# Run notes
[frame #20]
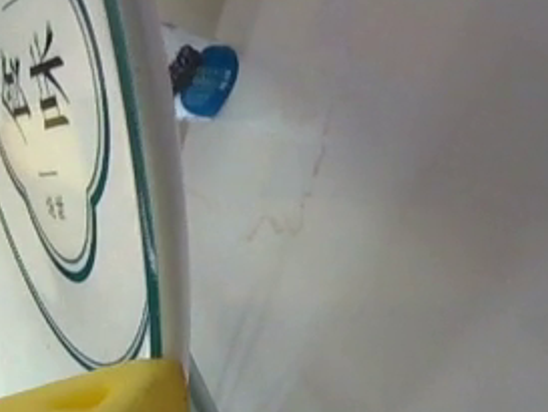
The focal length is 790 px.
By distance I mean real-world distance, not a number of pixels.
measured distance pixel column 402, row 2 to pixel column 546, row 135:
127 millimetres
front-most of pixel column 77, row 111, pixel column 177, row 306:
pixel column 177, row 306
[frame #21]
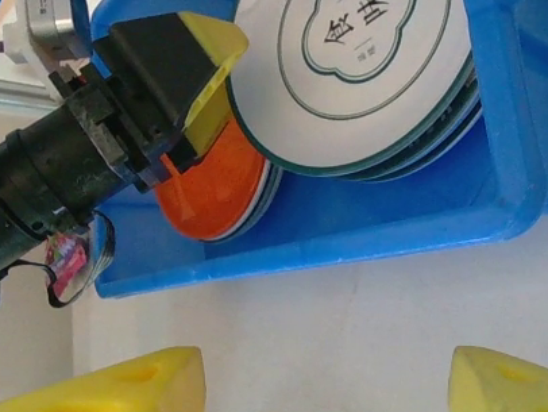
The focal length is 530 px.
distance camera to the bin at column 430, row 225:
179 millimetres
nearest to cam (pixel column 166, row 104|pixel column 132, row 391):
pixel column 132, row 391
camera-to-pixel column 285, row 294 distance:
397 millimetres
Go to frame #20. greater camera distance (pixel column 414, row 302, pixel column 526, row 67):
pixel column 414, row 302
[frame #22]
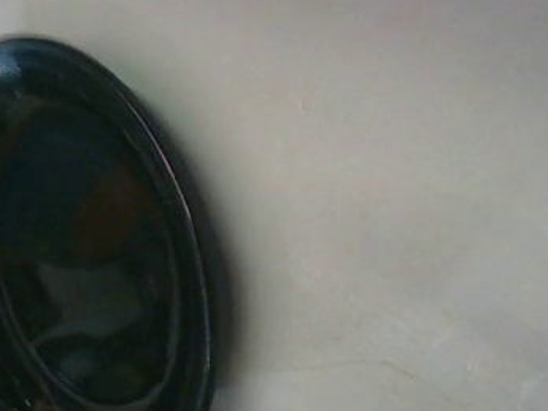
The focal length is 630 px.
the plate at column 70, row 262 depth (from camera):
195 millimetres
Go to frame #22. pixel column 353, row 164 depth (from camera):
142 millimetres
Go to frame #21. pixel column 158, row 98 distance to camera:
264 millimetres
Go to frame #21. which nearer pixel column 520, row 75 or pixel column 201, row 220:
pixel column 520, row 75
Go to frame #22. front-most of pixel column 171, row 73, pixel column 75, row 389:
pixel column 171, row 73
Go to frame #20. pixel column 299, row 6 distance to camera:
500 millimetres
